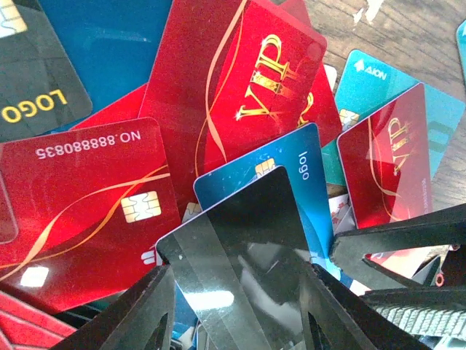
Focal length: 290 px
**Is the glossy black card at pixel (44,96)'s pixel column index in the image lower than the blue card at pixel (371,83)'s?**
yes

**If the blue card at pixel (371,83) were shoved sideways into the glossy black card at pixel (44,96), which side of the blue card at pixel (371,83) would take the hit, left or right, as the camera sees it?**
left

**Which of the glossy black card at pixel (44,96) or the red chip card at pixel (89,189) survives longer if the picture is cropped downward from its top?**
the red chip card

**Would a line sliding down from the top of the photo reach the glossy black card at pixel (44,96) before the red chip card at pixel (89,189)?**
yes

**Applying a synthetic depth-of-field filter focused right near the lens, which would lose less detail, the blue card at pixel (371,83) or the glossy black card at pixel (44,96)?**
the glossy black card

